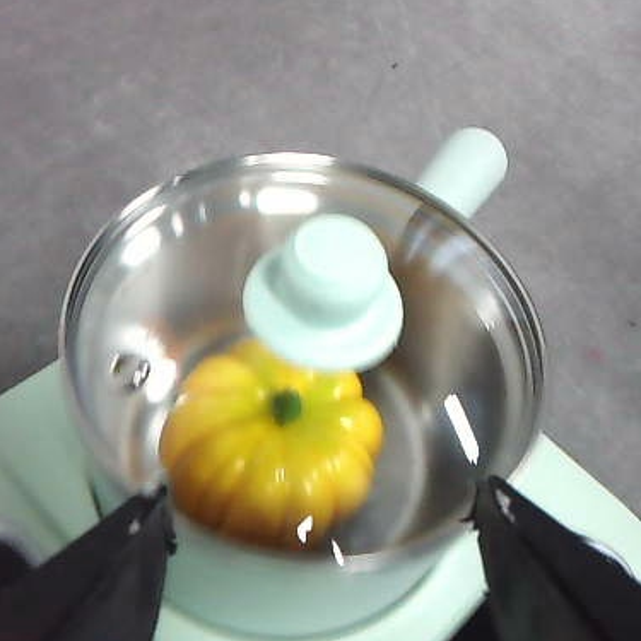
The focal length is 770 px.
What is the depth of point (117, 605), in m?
0.097
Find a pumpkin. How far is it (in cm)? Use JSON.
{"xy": [272, 460], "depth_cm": 26.7}
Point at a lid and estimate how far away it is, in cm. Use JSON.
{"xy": [305, 320], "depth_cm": 23.1}
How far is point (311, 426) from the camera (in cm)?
27.7
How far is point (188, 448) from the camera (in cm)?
27.1
